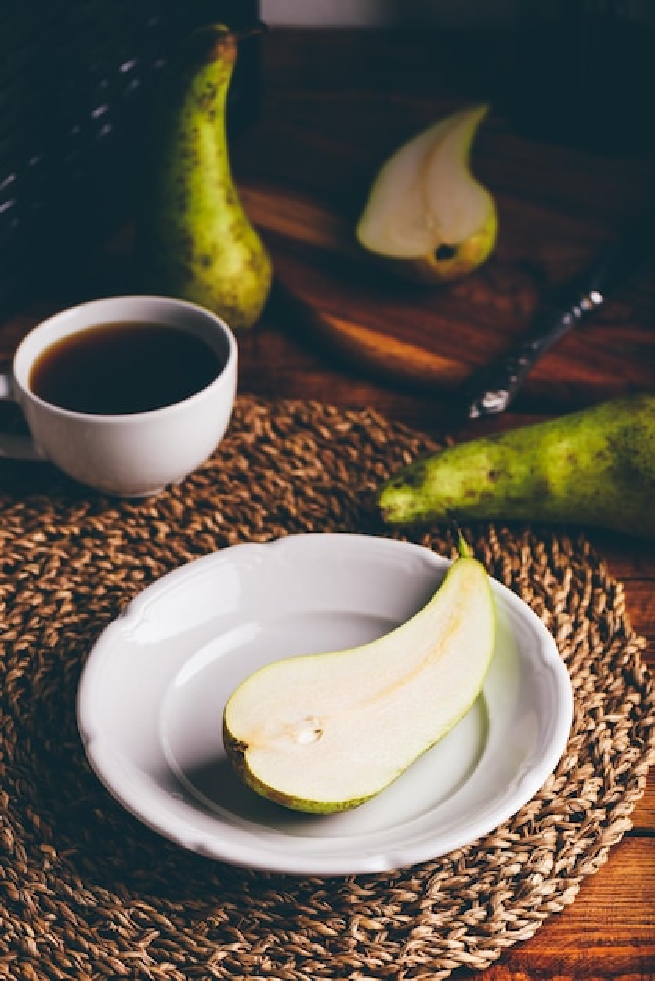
If you measured from the camera, how much farther would the green pear at pixel x=202, y=195 be than the white plate at pixel x=307, y=615, in centimeters? Answer in a sentence. -> Depth difference is 13.1 cm.
From where this photo was taken, how far away is the knife handle at pixel x=524, y=358, in centimeters? Tell me briefly. -> About 90.6 cm.
Does the gap between the lens and the surface at x=315, y=481 exceed 100 cm? -> No
Tell me the distance between the knife handle at pixel x=524, y=358 and the surface at x=315, y=481. Measure in centimeters. Tell me briefly. -> Approximately 12.0 cm.
